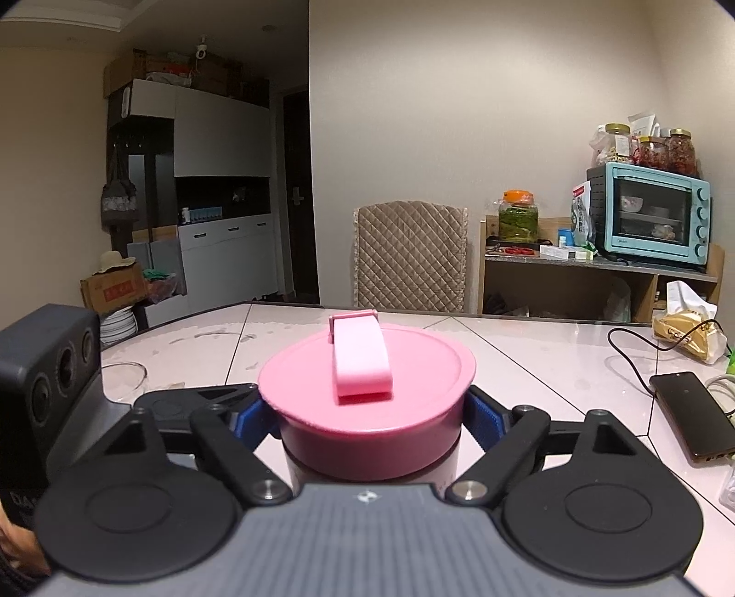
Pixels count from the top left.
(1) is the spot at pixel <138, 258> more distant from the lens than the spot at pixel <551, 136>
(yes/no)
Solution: Yes.
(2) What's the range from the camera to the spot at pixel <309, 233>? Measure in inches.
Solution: Roughly 120.6 inches.
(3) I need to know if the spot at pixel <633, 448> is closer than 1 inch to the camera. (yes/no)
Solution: No.
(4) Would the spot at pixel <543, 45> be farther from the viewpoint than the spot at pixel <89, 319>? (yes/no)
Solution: Yes.
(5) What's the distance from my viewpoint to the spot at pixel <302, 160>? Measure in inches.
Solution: Roughly 113.9 inches.
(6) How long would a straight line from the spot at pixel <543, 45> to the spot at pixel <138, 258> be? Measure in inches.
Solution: Roughly 106.2 inches.
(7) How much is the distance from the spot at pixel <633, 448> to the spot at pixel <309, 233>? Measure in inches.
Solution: Roughly 124.2 inches.
